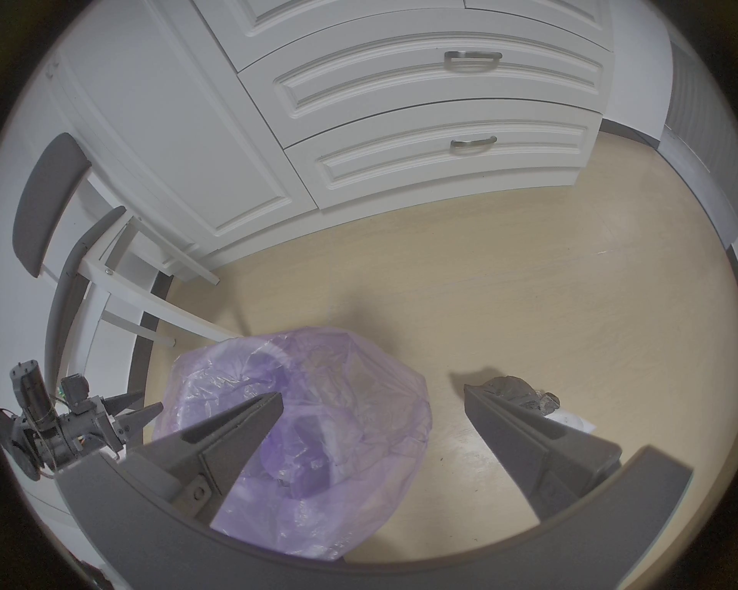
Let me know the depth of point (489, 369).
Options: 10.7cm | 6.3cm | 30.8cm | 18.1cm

30.8cm

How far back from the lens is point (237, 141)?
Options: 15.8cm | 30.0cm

30.0cm

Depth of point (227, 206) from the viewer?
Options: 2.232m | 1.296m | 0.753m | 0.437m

0.437m

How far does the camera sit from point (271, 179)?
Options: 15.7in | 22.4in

15.7in

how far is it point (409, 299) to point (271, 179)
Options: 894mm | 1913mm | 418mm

418mm

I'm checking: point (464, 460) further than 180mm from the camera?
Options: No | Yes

Yes

